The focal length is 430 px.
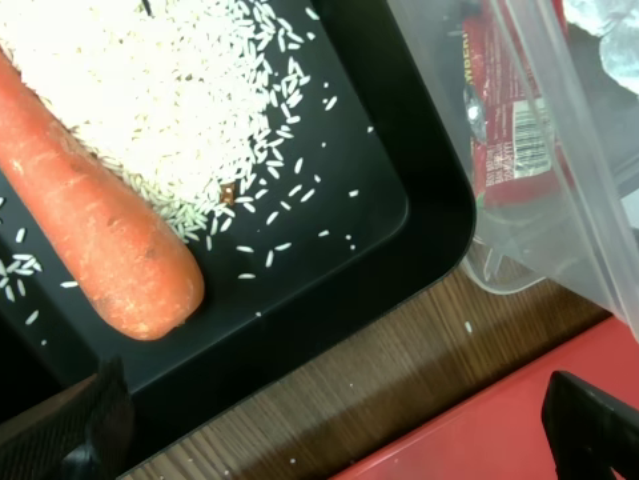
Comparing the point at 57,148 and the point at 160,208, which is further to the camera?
the point at 160,208

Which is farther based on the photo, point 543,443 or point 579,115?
point 543,443

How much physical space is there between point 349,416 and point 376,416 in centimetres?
1.4

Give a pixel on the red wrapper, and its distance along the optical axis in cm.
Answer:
(505,120), 17.1 cm

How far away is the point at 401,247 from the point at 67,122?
136 mm

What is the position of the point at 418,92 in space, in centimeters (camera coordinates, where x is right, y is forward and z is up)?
(3.4, 14.6, 5.0)

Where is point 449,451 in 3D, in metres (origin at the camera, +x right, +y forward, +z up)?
(0.068, 0.221, -0.110)

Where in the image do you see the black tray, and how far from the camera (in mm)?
(350, 240), 190 mm

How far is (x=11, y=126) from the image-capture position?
140 millimetres

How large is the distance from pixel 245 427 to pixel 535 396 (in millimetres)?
151

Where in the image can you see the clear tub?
[577, 200]

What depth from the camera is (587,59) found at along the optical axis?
0.181 metres

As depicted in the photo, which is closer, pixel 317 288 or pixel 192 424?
pixel 192 424

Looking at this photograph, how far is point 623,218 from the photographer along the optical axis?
0.088m

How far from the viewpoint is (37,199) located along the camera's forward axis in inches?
5.60

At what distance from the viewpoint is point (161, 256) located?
148 millimetres

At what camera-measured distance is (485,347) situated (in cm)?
21.6

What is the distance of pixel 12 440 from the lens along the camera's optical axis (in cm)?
6.5

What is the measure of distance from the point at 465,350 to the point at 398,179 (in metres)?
0.094

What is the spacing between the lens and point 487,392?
219mm
